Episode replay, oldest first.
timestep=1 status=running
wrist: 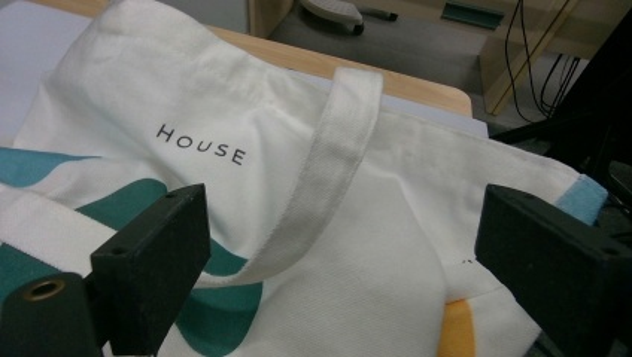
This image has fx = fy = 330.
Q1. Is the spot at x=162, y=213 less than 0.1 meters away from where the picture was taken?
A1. Yep.

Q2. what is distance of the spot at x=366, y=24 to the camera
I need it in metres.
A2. 1.88 meters.

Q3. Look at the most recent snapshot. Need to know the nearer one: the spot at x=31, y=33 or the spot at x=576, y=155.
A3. The spot at x=31, y=33.

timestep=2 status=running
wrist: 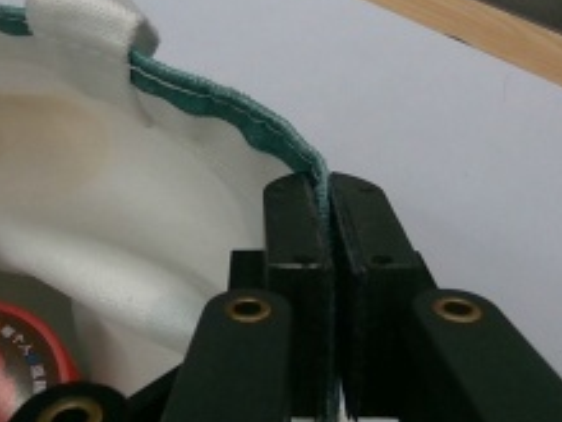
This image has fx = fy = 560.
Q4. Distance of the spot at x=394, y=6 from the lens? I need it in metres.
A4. 0.44 meters.

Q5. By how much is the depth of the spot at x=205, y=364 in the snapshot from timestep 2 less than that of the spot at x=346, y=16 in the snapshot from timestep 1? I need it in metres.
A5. 1.65 meters.

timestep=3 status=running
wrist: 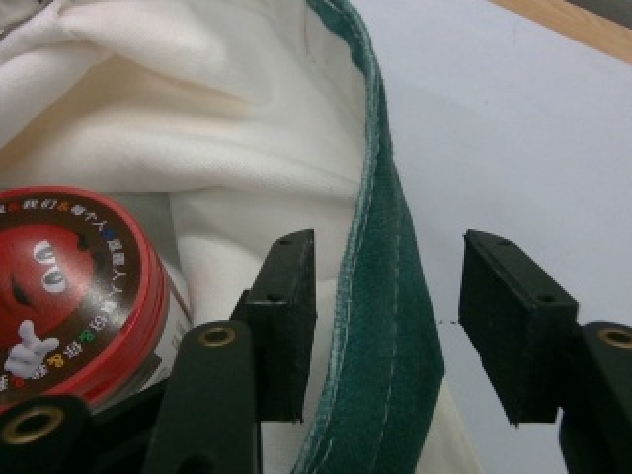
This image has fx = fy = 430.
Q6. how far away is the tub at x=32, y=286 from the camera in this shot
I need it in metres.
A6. 0.11 meters.

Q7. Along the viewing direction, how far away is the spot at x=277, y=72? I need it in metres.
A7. 0.19 meters.

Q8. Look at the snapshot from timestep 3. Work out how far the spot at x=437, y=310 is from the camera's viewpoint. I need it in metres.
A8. 0.19 meters.

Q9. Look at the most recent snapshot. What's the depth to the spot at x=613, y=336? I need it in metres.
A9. 0.07 meters.

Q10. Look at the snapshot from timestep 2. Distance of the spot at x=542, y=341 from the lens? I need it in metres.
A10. 0.25 meters.

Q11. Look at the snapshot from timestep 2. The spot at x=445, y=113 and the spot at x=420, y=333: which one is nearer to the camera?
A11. The spot at x=420, y=333.

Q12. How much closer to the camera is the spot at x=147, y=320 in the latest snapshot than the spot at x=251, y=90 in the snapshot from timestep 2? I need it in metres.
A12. 0.22 meters.

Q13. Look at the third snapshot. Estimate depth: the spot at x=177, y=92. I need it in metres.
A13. 0.19 meters.

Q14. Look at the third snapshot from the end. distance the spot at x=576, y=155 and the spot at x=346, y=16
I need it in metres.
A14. 1.24 meters.

